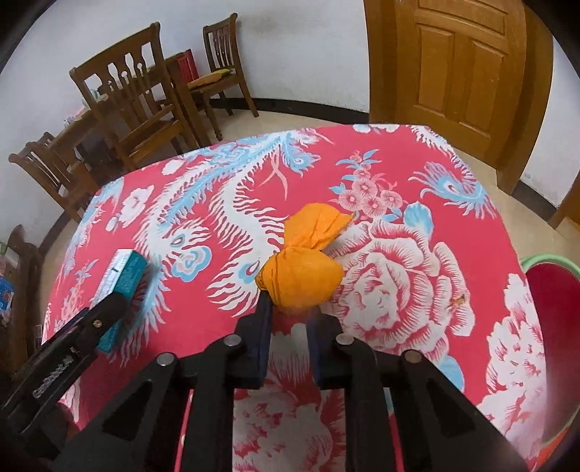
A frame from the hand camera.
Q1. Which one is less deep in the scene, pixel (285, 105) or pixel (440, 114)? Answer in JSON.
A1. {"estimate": "pixel (440, 114)"}

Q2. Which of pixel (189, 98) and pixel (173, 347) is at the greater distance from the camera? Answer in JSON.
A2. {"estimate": "pixel (189, 98)"}

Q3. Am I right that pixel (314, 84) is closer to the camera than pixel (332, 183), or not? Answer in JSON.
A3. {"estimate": false}

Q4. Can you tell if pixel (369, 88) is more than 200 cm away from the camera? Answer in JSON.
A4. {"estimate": false}

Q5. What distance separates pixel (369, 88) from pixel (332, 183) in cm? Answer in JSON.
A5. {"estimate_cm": 123.9}

